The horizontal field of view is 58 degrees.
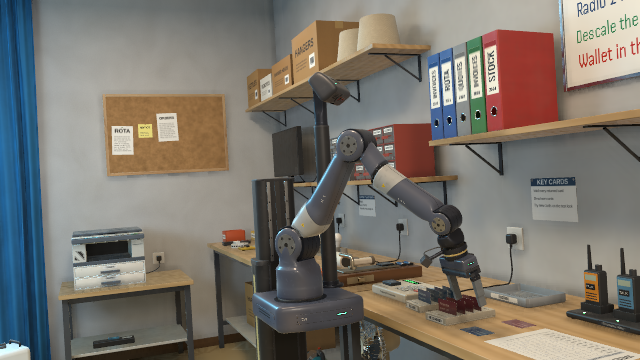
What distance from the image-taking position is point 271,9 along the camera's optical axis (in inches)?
187.03

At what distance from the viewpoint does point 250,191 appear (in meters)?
4.652

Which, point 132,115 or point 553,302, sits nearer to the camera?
point 553,302

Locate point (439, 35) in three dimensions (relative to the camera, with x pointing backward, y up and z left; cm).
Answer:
(-260.2, 64.5, -53.3)

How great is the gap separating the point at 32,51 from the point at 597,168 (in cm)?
366.6

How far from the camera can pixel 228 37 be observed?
461.2 centimetres

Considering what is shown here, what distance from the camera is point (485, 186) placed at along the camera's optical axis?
2.360m

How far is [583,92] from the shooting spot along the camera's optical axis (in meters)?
1.875

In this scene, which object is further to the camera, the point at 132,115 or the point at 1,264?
the point at 132,115

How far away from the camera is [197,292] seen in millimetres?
4479

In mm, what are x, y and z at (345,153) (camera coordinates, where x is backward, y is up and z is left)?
(-1653, 75, -72)

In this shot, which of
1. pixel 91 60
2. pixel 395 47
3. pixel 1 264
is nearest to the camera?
pixel 395 47

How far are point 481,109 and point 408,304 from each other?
0.688 meters

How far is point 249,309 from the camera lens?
4.187 meters

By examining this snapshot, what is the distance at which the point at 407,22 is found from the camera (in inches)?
112.08

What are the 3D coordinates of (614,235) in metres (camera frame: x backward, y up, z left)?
(-1.795, -0.171, -0.907)

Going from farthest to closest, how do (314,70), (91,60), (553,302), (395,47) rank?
(91,60), (314,70), (395,47), (553,302)

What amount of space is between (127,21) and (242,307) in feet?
7.708

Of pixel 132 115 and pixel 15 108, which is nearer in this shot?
pixel 15 108

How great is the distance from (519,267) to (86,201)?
3154mm

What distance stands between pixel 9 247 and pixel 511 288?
3.303 m

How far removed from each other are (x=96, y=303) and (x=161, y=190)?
93.3 centimetres

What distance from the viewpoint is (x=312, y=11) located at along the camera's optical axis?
3.978m
